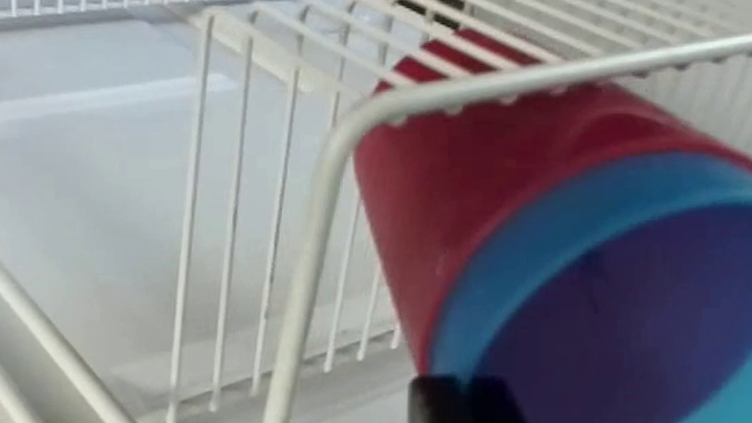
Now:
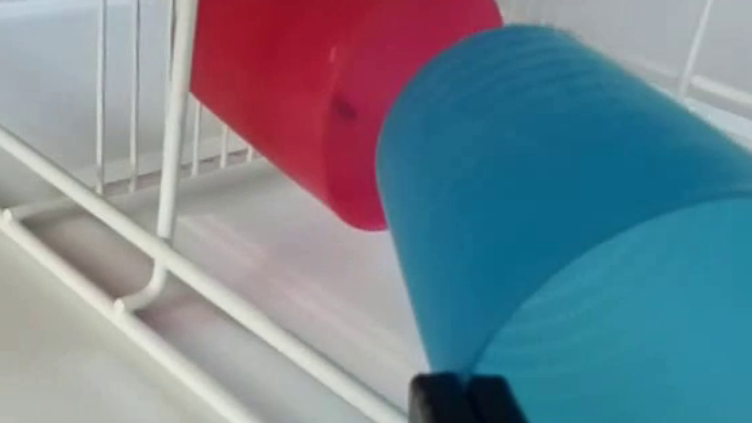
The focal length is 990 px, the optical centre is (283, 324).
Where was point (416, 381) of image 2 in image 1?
on the gripper
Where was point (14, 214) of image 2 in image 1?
out of view
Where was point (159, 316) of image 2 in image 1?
out of view
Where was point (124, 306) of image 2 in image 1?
out of view
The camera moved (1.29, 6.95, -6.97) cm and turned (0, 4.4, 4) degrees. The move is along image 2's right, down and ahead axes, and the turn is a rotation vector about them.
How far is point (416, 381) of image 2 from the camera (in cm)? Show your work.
Match in image 1: it moves with the camera, so can't triangulate
Depth by eye ~ 16.6 cm
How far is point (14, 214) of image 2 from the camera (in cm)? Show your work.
Match in image 1: out of view, so can't triangulate
Depth by eye ~ 31.8 cm
